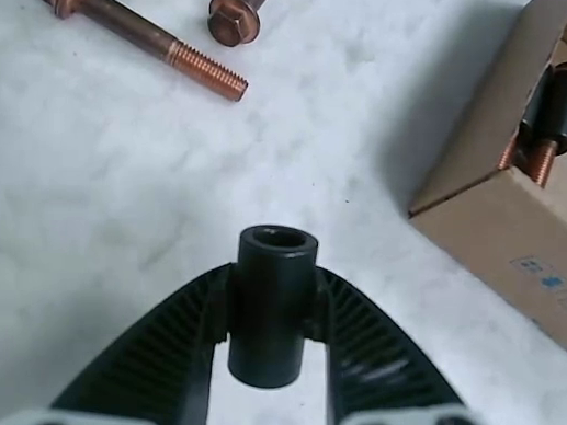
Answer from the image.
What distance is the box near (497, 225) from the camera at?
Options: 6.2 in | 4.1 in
6.2 in
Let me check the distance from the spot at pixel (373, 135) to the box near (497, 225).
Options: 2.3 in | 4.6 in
2.3 in
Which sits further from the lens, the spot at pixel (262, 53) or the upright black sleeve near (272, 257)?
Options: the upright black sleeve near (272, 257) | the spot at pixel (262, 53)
the spot at pixel (262, 53)
